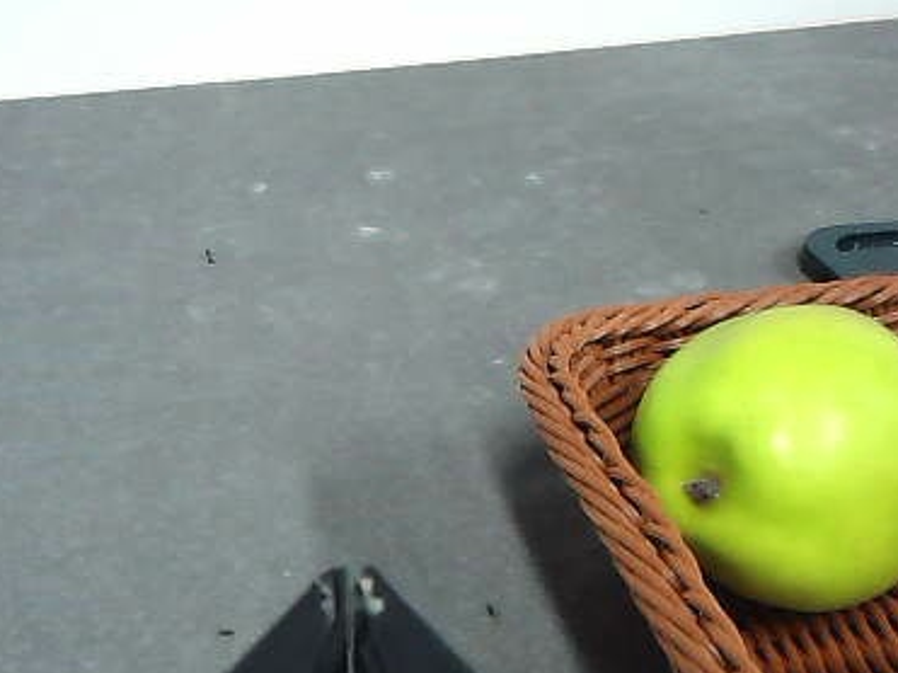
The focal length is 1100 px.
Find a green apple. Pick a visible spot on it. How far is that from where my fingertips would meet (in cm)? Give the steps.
Where the fingertips would meet: pixel (349, 606), depth ≈ 13.3 cm
Green apple: pixel (797, 449), depth ≈ 24.1 cm
Forward = object depth − fingertip depth = 24.1 − 13.3 = 10.8 cm
Right of the fingertips ≈ 9.8 cm
Down from the fingertips ≈ -1.3 cm
Distance = √(forward² + right² + down²) = √(10.8² + 9.8² + (-1.3)²) = 14.6 cm
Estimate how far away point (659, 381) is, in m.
0.274
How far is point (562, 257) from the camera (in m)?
0.492
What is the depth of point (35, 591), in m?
0.321
